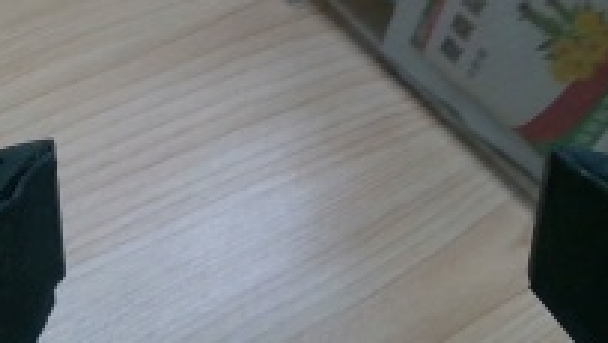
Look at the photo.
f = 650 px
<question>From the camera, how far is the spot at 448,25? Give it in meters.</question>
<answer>0.197</answer>
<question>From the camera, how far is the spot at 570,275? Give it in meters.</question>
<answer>0.093</answer>
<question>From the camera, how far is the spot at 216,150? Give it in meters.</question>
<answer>0.196</answer>
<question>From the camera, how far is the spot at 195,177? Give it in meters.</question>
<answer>0.188</answer>
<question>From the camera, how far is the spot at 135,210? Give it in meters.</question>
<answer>0.177</answer>
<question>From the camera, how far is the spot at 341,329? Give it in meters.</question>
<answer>0.167</answer>
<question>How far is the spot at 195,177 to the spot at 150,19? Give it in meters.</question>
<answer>0.073</answer>
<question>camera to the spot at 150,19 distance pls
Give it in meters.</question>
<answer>0.228</answer>
